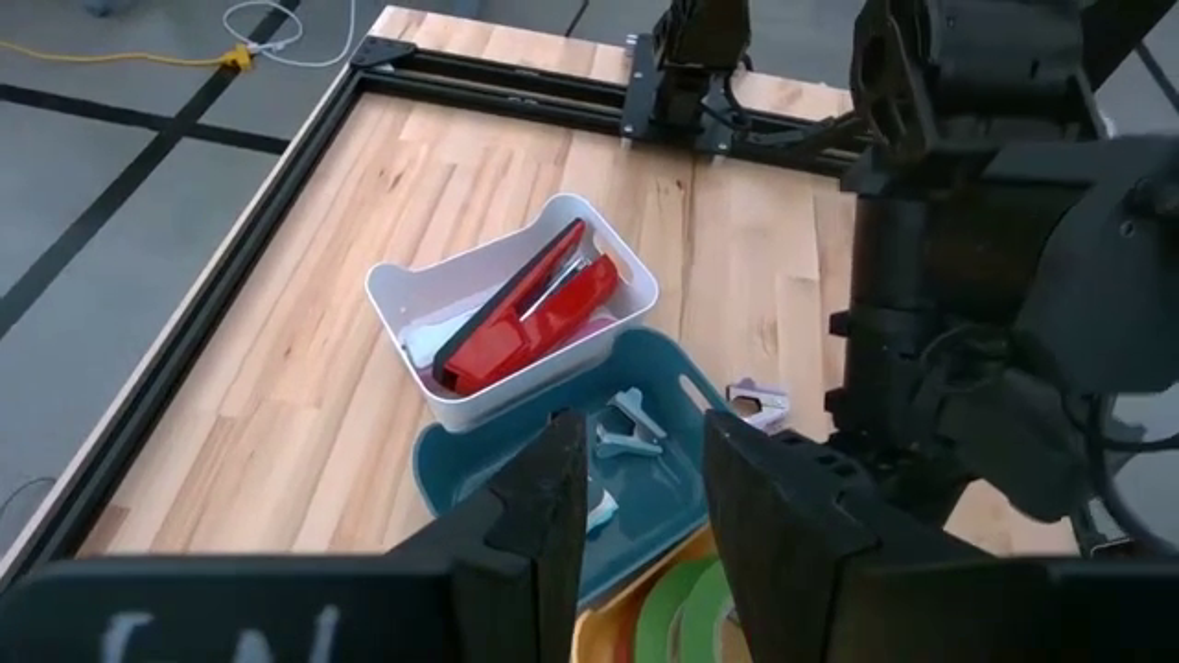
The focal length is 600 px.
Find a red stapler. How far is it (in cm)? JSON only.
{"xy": [546, 301], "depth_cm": 46.4}
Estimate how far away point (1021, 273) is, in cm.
19.8
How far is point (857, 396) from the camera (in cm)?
27.7
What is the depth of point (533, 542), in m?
0.06
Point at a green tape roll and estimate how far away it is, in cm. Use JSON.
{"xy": [656, 628], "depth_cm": 34.6}
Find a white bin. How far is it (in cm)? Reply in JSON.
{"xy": [435, 293], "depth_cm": 49.4}
